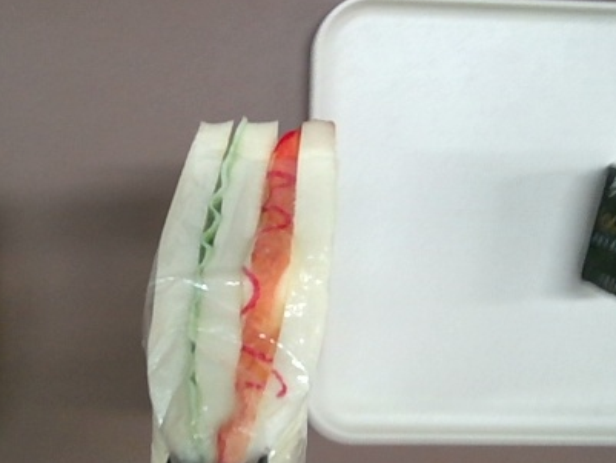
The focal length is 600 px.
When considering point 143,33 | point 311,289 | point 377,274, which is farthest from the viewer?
point 377,274

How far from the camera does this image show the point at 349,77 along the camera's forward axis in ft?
1.141

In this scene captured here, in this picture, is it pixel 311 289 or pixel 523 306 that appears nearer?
pixel 311 289

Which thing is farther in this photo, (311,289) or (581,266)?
(581,266)

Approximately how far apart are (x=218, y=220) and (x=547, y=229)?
266mm

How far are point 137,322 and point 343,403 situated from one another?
0.141 metres

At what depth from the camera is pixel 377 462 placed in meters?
0.393

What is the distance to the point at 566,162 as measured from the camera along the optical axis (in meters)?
0.361

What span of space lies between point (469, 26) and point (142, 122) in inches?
7.81

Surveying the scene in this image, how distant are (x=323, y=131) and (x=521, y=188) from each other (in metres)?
0.213

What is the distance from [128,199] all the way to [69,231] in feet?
0.135

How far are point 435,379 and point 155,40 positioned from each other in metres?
0.269

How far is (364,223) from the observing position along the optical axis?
0.364 meters

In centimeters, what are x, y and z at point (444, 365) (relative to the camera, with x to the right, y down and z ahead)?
(8.7, 8.6, 38.2)

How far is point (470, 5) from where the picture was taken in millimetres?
342

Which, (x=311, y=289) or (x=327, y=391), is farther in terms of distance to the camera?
(x=327, y=391)

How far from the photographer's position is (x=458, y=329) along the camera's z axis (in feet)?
1.240

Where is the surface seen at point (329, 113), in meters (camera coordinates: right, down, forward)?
(0.013, -0.069, 0.350)

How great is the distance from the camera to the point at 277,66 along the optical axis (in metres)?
0.346

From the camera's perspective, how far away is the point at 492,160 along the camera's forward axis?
360mm

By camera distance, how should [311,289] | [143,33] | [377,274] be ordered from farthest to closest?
[377,274] → [143,33] → [311,289]

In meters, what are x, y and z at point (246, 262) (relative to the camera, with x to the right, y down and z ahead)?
(-0.016, 0.008, 0.156)

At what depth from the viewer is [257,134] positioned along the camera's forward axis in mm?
191
